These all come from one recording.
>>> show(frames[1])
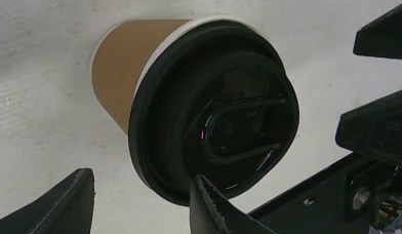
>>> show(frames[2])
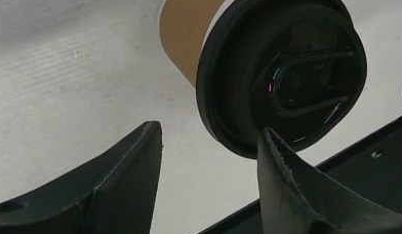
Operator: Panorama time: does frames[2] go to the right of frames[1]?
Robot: no
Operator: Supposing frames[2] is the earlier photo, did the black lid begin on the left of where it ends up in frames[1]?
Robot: no
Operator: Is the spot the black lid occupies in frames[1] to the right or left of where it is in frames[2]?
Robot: left
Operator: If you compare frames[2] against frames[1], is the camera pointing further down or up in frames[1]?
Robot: up
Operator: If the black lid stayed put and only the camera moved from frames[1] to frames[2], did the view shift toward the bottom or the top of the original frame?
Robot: the bottom
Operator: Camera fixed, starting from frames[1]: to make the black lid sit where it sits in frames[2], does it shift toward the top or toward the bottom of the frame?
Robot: toward the top
